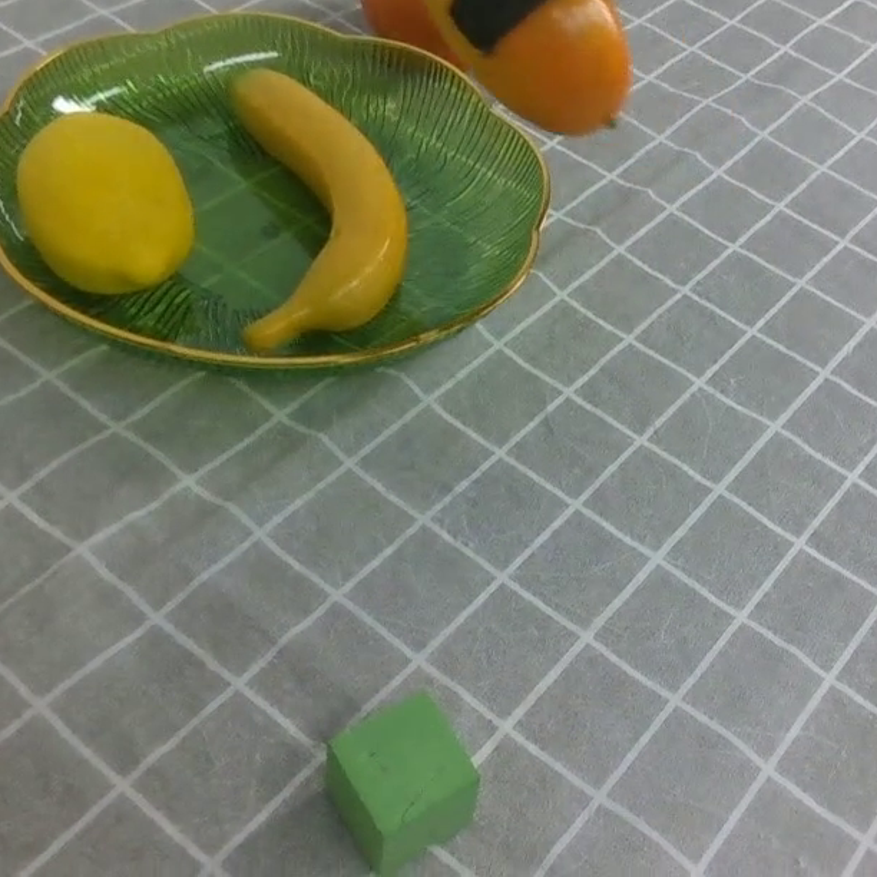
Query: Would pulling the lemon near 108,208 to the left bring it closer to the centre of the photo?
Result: no
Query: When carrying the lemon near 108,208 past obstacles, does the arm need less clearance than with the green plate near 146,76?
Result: yes
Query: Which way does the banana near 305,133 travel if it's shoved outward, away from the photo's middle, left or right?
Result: left
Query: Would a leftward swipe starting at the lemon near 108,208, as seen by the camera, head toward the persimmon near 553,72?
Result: no
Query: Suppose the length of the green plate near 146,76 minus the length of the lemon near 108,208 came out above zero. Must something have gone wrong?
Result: no
